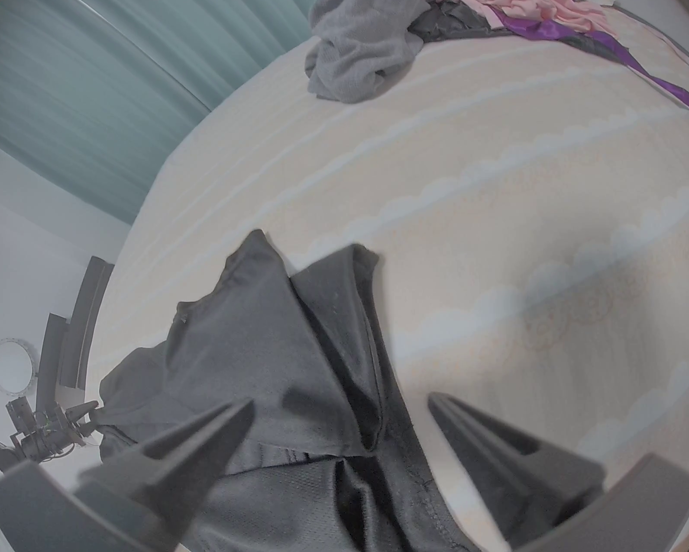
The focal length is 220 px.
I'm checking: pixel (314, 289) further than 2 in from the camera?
Yes.
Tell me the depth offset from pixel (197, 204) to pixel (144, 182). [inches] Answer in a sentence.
The additional distance from the camera to pixel (144, 182), beyond pixel (197, 204), is 45.9 in.
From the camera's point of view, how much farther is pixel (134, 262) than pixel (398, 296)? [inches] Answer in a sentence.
From the viewpoint, pixel (134, 262) is farther than pixel (398, 296) by approximately 14.0 in.
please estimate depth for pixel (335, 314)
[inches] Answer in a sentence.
The picture puts pixel (335, 314) at a depth of 4.7 in.
